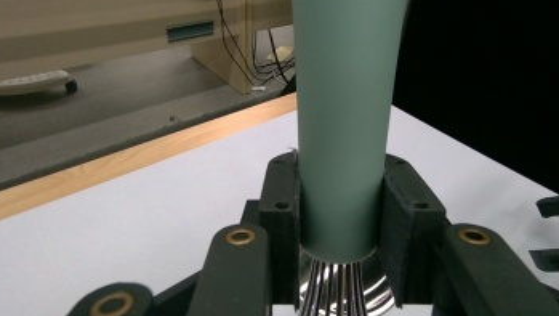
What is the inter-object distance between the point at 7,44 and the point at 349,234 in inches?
57.41

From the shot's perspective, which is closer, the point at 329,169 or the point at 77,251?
the point at 329,169

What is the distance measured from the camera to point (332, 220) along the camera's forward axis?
0.089 meters

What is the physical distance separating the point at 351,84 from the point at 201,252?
1.089 feet

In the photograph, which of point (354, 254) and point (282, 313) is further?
point (282, 313)

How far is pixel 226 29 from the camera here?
1.596m

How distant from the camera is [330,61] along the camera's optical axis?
72 mm

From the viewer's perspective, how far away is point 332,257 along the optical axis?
90mm

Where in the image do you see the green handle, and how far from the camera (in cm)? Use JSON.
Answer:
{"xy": [343, 129], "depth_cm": 7.6}

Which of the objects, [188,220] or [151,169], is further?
[151,169]

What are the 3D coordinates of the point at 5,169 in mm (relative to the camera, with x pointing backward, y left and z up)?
(-1351, 1021, -42)

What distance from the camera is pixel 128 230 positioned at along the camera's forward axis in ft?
1.277

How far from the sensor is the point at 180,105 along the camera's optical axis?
1750mm

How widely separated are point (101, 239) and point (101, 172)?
0.135 m

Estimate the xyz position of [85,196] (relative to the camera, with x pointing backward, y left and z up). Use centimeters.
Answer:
(-42.5, 23.0, -4.6)

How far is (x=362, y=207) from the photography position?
0.089 meters

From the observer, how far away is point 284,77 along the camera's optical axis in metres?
1.972

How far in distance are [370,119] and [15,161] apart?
1.664 m
